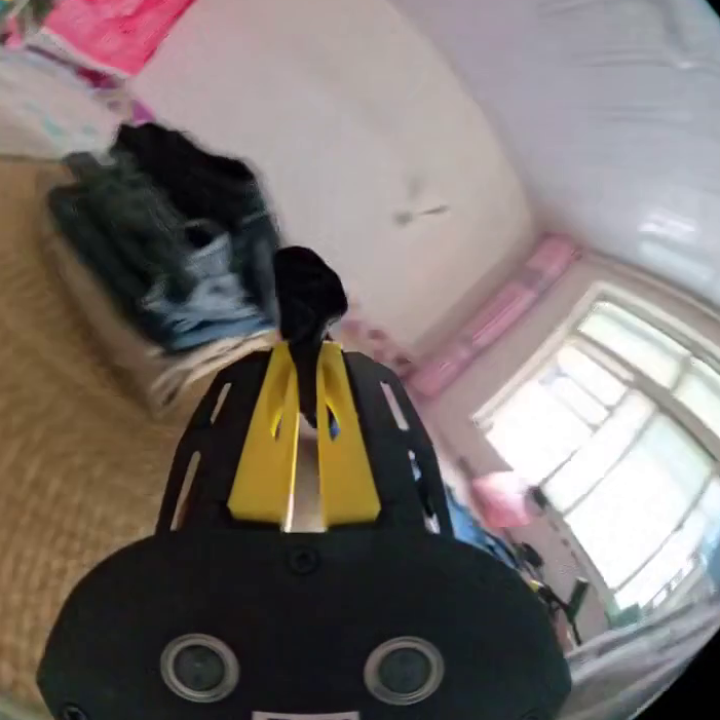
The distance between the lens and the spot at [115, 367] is 32 cm.
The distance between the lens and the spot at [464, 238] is 302 cm.
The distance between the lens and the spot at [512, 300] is 326 cm.
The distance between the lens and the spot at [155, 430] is 32 cm.
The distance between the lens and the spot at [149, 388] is 33 cm.
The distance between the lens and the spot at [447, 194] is 268 cm.
